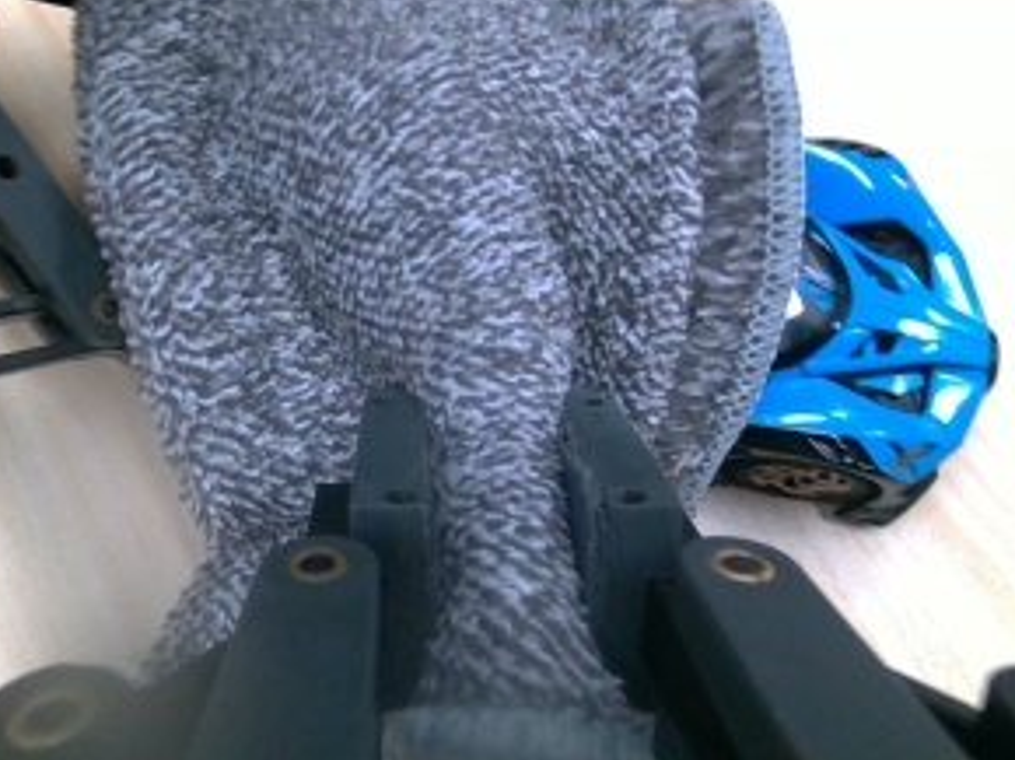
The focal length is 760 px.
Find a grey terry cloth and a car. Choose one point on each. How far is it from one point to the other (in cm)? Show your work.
Grey terry cloth: pixel (446, 180), depth ≈ 9.5 cm
Car: pixel (883, 376), depth ≈ 12.8 cm
Gap in the image plane ≈ 7.9 cm
Depth gap = 12.8 − 9.5 = 3.3 cm
Straight-line distance = √(gap in the image plane² + depth gap²) = √(7.9² + 3.3²) = 8.6 cm
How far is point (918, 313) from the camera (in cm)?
13.1
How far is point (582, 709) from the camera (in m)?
0.07
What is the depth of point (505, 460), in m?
0.09
